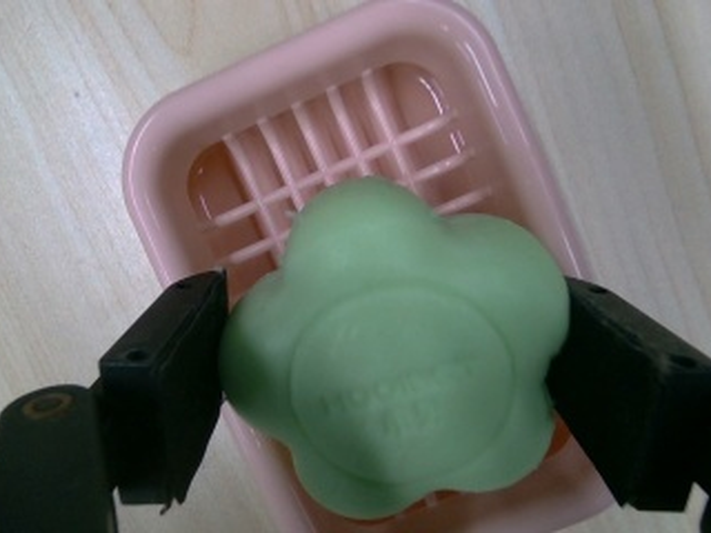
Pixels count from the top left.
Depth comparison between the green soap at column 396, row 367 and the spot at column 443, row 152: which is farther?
spot at column 443, row 152

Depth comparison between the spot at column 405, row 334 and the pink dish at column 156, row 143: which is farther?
pink dish at column 156, row 143

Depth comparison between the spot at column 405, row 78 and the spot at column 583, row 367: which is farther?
spot at column 405, row 78

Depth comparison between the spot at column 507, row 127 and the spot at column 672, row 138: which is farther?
spot at column 672, row 138

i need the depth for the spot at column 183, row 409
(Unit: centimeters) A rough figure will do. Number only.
7

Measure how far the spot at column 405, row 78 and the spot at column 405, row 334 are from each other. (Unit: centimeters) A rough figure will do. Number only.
7

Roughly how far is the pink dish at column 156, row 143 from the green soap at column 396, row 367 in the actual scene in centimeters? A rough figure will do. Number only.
7

